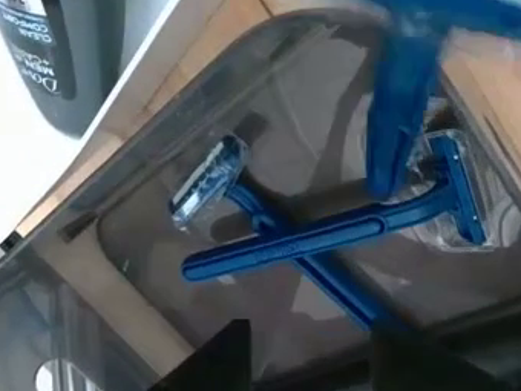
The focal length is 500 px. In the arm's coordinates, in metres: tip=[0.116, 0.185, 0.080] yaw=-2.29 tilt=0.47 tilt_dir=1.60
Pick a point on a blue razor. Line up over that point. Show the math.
Blue razor: pixel (376, 220)
Going straight down, the gripper lands at: (378, 200)
Error right in the picture ≈ 0.000 m
Error up in the picture ≈ -0.005 m
Picture right, in the arm's axes = (cos(yaw), sin(yaw)) = (cos(-2.29), sin(-2.29)) = (-0.659, -0.752)
Picture up, in the arm's axes = (-sin(yaw), cos(yaw)) = (0.752, -0.659)
Move = error right * picture right + error up * picture up = 0.000 * (-0.659, -0.752) + (-0.005) * (0.752, -0.659) = (-0.004, 0.003) m
New position = tip + move = (0.116, 0.185) + (-0.004, 0.003) = (0.112, 0.188) m
Length of the move = sqrt((-0.004)^2 + 0.003^2) = 0.005 m
Lined up to begin with (within 0.02 m)? 0.005 < 0.02, so yes
